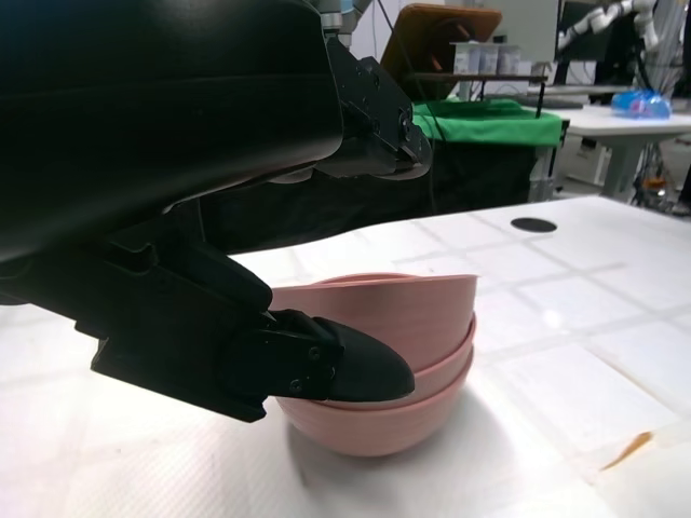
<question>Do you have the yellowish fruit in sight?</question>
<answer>no</answer>
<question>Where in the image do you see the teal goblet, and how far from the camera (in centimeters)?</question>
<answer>can't see any teal goblet</answer>
